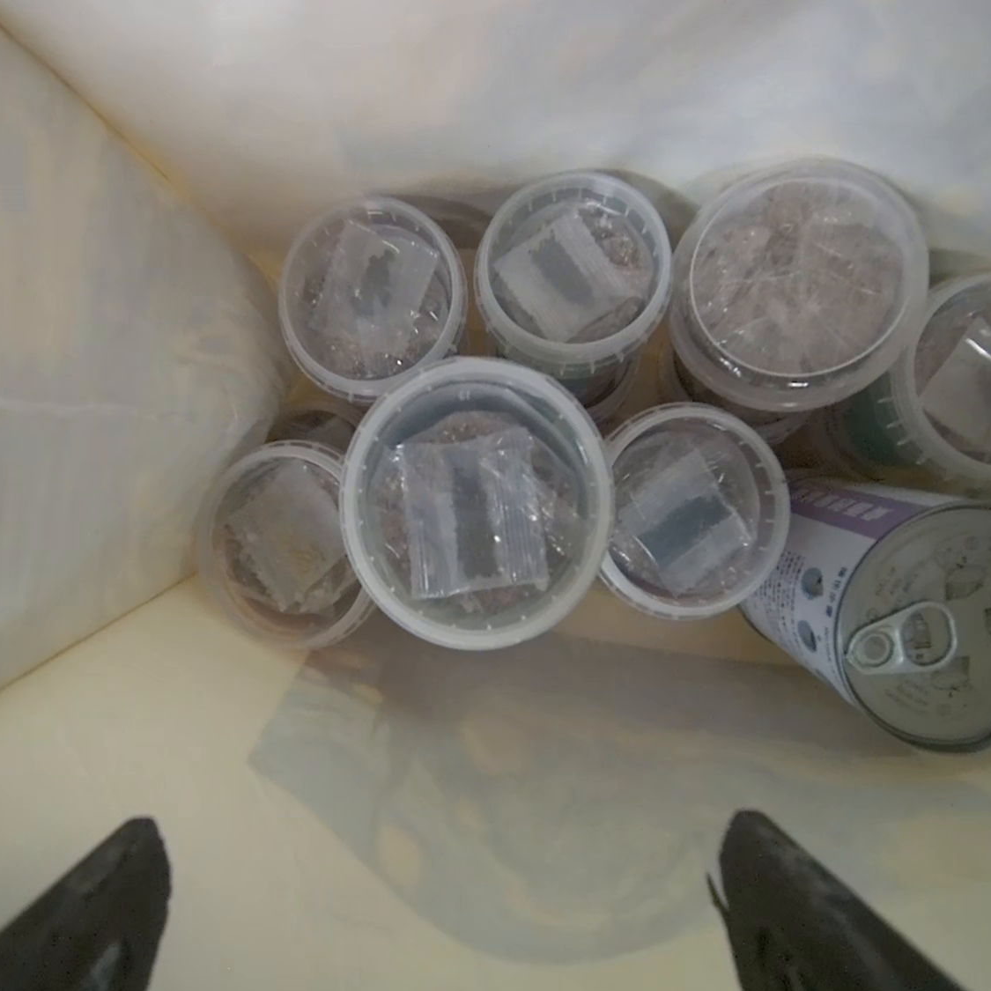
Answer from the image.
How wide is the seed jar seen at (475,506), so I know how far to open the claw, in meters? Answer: 0.068 m
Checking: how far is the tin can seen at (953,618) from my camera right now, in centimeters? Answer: 18.0 cm
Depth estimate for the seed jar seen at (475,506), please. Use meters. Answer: 0.153 m
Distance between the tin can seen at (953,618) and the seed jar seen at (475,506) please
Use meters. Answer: 0.153 m
